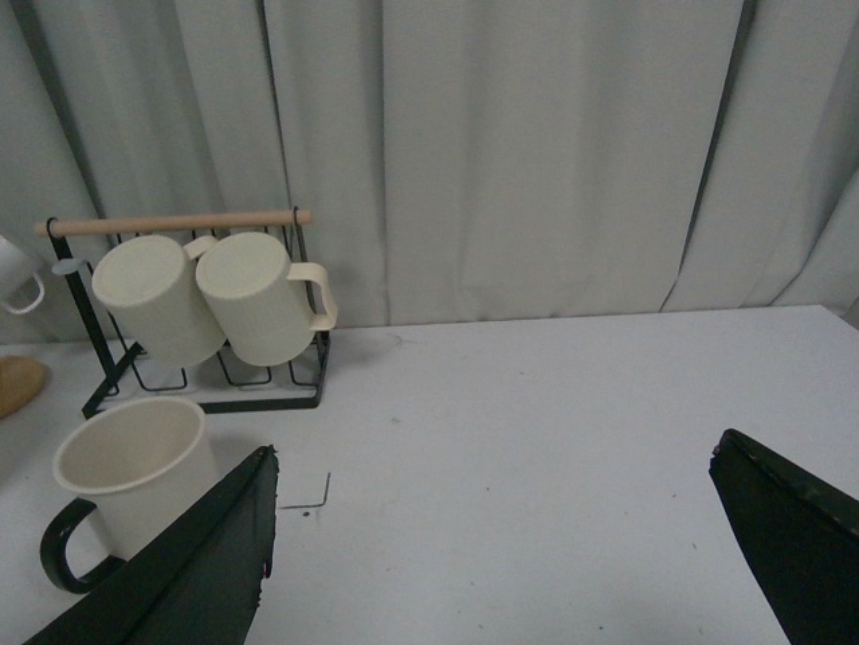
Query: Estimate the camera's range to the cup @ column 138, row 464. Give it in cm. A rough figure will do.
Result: 41 cm
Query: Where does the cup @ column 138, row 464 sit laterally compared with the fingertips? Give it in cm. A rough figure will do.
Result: Left 23 cm
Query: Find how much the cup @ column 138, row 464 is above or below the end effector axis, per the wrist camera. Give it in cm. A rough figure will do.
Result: Down 23 cm
